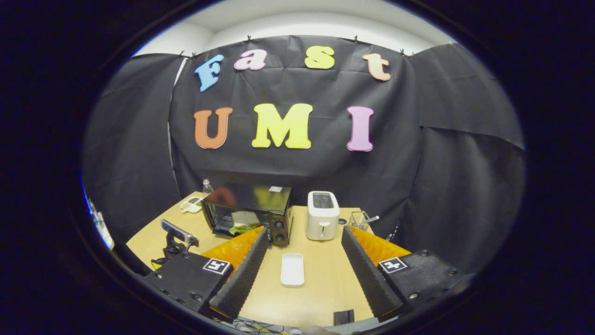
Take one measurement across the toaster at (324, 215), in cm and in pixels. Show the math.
Physical size ≈ 11.9 cm
Opposite edges: (307, 215), (339, 216)
Size in the image = √((339 - 307)² + (216 - 215)²) = 32 px
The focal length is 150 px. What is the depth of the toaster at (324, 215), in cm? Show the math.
Distance from the camera = focal length × physical size / size in the image = 150 × 11.9 / 32 = 55.8 cm
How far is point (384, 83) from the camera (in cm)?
67.5
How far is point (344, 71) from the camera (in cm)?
69.7
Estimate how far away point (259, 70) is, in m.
0.723
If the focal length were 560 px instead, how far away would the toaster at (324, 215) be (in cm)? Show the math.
Distance from the camera = focal length × physical size / size in the image = 560 × 11.9 / 32 = 208.2 cm
